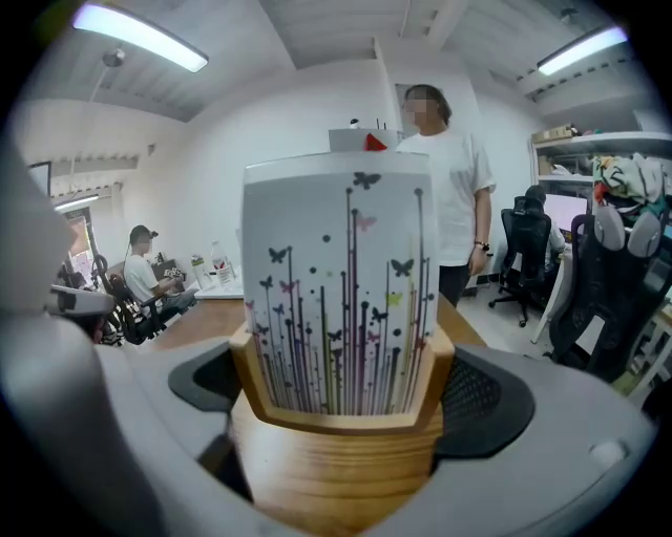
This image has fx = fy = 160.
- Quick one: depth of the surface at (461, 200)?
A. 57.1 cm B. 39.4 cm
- A
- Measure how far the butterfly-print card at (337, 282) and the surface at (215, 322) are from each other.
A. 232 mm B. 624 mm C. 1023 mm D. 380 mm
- B
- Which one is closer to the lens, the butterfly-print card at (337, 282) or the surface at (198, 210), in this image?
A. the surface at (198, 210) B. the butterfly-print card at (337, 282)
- B
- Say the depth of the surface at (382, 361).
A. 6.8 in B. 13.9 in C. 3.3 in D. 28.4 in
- C
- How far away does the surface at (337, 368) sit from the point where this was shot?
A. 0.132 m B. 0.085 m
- B
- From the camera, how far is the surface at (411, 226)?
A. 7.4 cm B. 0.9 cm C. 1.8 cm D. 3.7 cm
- A
